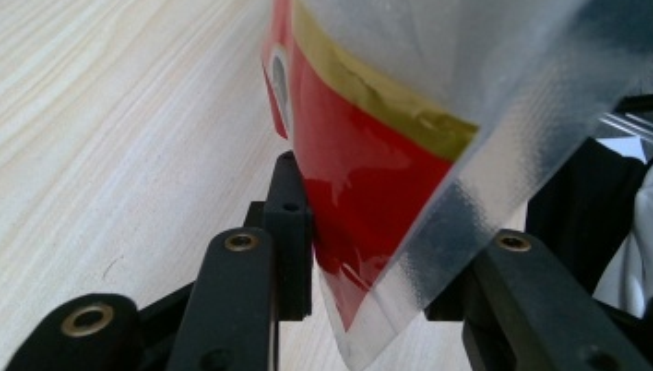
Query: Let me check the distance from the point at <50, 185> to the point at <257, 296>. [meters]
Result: The distance is about 0.17 m.
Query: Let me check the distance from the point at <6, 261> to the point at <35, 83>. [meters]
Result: The distance is about 0.10 m.
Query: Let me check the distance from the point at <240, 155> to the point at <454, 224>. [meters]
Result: The distance is about 0.16 m.
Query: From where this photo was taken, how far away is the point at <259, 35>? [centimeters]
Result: Roughly 26 cm.
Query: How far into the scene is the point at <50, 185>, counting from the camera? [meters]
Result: The camera is 0.19 m from the point at <50, 185>.
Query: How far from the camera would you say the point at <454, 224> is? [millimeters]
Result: About 66 mm from the camera.
